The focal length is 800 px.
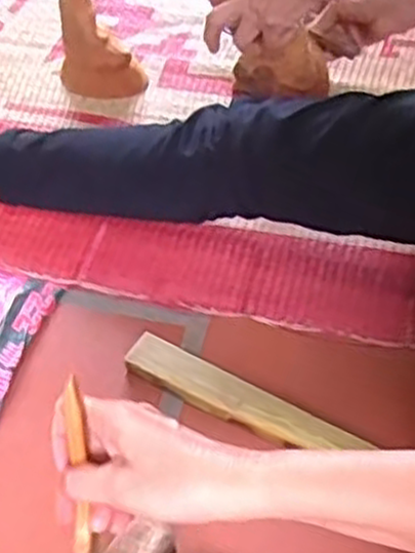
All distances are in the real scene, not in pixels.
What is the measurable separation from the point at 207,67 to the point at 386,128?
1.361 ft

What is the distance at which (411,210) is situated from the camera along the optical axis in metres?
0.738

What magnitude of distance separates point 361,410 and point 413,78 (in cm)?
51.4

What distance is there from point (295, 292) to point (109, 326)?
18.5 centimetres

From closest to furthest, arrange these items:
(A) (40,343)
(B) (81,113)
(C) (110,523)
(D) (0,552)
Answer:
1. (C) (110,523)
2. (D) (0,552)
3. (A) (40,343)
4. (B) (81,113)

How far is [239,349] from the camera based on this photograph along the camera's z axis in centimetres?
74.9

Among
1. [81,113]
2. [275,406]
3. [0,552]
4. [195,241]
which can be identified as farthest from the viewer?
[81,113]

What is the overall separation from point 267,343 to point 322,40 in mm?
417

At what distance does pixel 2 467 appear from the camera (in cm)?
66.6

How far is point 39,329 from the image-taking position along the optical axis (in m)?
0.766

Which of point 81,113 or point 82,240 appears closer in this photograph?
point 82,240

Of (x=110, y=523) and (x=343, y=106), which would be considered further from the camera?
(x=343, y=106)

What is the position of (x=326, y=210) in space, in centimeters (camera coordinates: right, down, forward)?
(11.1, -6.0, 76.4)

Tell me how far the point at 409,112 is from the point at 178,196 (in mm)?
228

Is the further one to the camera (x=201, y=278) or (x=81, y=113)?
(x=81, y=113)

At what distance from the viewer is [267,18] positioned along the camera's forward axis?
0.827 metres

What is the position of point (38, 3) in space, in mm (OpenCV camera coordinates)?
(-246, -392, 1185)

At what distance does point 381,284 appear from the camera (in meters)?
0.797

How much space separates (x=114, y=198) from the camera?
0.830m

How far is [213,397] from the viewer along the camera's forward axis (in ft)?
2.273

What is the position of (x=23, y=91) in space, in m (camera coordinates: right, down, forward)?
(-0.237, -0.235, 1.037)

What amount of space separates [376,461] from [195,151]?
1.404 feet

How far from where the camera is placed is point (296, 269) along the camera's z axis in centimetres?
81.4
